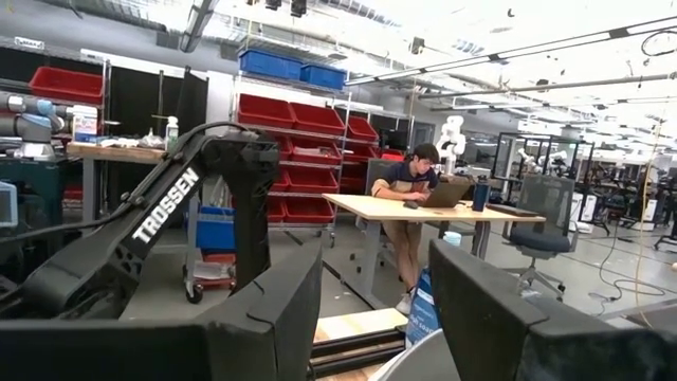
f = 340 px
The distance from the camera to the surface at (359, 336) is 71 centimeters.
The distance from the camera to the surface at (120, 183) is 270 centimeters.
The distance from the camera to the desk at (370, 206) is 240 centimeters.
